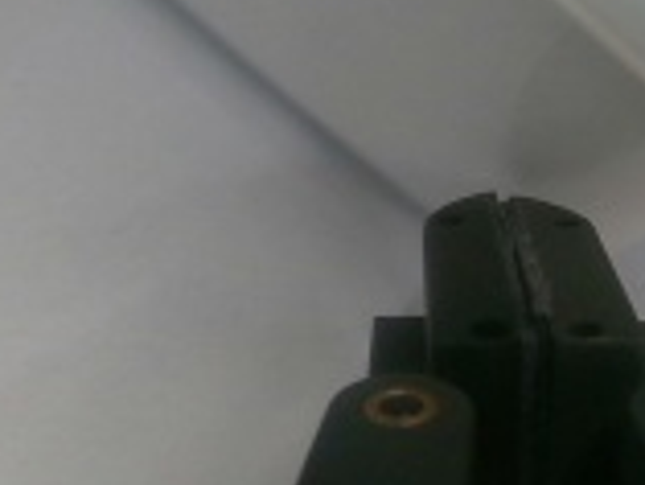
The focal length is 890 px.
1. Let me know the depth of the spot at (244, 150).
about 12.7 centimetres
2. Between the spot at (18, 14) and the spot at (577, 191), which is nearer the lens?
the spot at (577, 191)
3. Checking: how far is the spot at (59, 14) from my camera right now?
about 12.5 centimetres
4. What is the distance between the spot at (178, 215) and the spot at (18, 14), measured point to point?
about 3.3 centimetres
